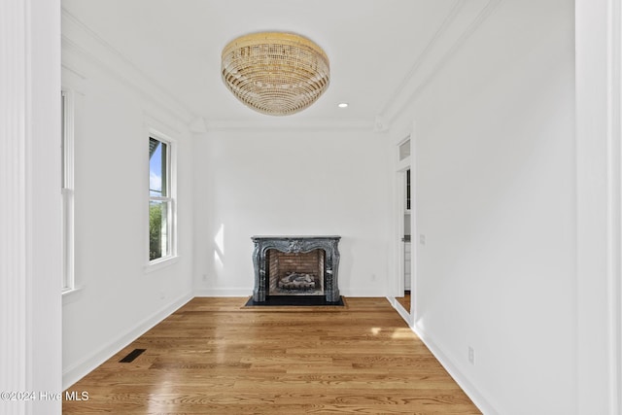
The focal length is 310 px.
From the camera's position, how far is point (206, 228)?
4684mm

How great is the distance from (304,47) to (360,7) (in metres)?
0.47

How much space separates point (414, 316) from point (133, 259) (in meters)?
3.02

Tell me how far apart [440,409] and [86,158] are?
128 inches

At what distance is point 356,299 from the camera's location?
4512mm

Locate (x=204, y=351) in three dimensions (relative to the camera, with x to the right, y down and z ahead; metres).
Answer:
(-0.99, 1.34, 2.87)

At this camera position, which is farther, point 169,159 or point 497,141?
point 169,159

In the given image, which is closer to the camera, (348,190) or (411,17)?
(411,17)

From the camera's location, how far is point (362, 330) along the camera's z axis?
3324 mm

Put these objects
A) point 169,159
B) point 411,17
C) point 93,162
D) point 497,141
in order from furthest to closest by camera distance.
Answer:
1. point 169,159
2. point 93,162
3. point 411,17
4. point 497,141

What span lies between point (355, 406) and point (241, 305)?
8.27 ft

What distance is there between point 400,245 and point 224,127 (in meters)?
3.09

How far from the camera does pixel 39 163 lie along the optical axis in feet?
2.02

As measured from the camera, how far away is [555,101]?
1.42 meters

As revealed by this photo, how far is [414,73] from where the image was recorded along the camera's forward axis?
3.04 metres

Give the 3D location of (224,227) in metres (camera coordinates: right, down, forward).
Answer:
(-1.33, 0.31, 4.69)

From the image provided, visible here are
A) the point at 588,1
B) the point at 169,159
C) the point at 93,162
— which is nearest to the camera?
the point at 588,1

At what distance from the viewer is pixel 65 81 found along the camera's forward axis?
7.64 ft

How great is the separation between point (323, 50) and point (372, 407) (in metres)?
2.75

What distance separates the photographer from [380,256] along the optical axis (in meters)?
4.67

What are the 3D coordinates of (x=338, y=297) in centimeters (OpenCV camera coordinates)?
(40, 132, 449)

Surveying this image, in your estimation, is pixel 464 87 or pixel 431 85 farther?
pixel 431 85
